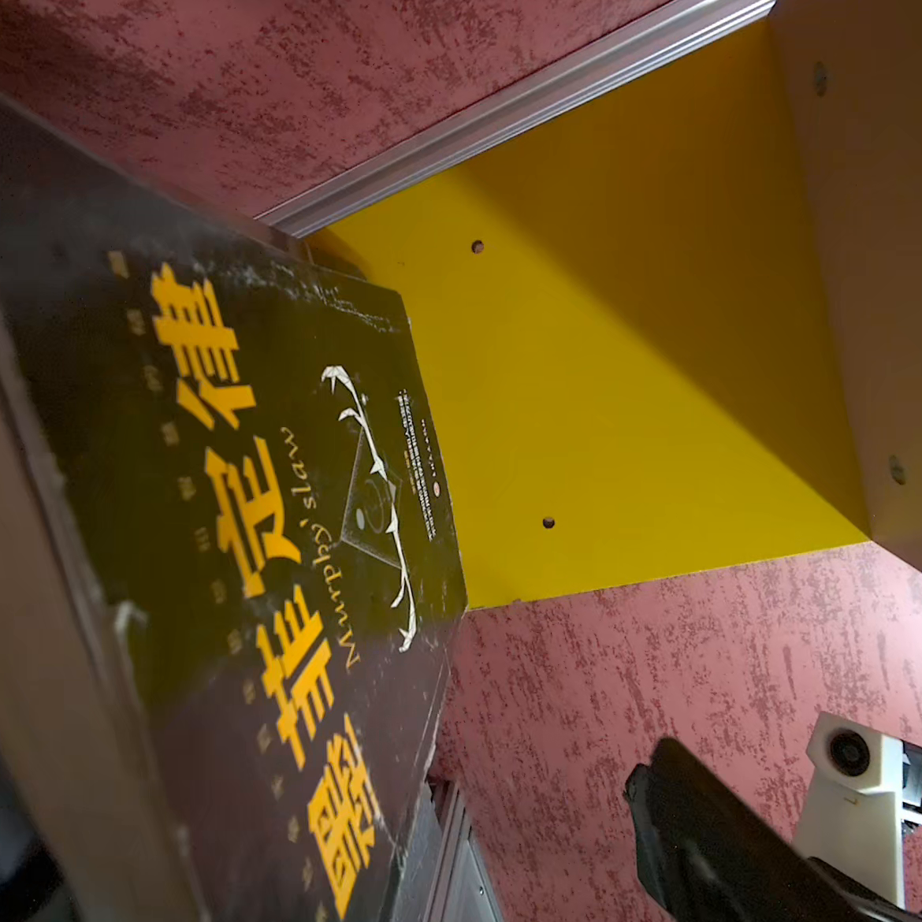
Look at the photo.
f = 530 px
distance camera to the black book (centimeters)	7.0
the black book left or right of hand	left
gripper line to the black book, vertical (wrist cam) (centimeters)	6.3 up
